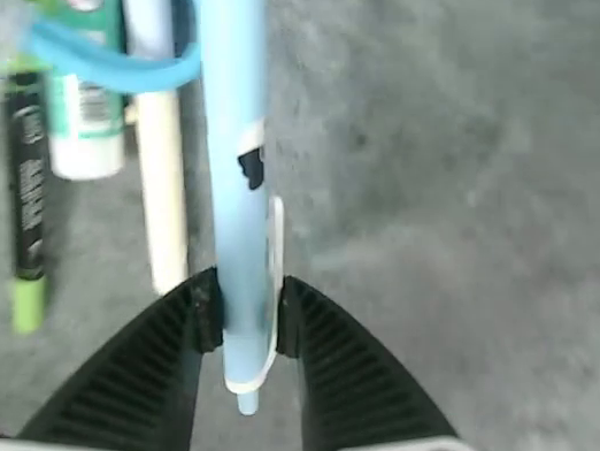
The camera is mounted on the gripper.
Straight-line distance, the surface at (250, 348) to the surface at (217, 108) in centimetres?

6.1 cm.

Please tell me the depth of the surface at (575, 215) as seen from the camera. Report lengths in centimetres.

18.0 cm.

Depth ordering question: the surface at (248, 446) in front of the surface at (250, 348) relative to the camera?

No.

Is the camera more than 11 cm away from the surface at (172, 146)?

Yes.

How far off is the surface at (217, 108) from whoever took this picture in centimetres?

10.1 cm.

